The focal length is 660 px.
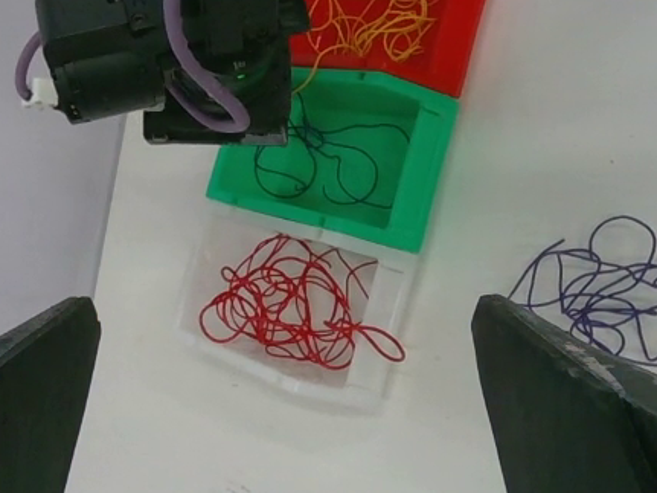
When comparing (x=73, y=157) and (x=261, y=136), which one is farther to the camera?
(x=73, y=157)

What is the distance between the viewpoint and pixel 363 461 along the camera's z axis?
0.527 meters

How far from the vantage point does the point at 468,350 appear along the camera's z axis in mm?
495

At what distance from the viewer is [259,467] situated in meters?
0.579

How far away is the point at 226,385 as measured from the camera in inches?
24.15

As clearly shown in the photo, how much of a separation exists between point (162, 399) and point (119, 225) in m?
0.205

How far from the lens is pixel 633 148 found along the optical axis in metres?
0.454

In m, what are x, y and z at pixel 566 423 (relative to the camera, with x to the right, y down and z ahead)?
(0.036, 0.026, 0.102)

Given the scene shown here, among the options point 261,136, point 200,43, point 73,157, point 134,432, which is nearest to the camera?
point 200,43

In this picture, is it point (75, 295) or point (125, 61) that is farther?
point (75, 295)

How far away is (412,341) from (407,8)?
0.868 ft

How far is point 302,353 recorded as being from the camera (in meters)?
0.552

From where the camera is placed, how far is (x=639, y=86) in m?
0.457

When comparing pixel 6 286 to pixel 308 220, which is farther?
pixel 6 286

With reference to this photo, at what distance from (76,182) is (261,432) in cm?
36.2

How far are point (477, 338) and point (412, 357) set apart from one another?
0.377 m

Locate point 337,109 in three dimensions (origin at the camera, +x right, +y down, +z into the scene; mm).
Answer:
(7, -119, 566)

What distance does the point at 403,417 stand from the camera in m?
0.515

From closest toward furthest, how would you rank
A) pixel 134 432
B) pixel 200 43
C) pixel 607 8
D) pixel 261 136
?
pixel 200 43 → pixel 261 136 → pixel 607 8 → pixel 134 432

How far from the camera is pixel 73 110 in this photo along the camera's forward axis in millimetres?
321

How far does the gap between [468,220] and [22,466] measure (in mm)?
437

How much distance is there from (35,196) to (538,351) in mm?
684

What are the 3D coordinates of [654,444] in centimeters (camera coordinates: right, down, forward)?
(3.7, 2.3, 7.8)
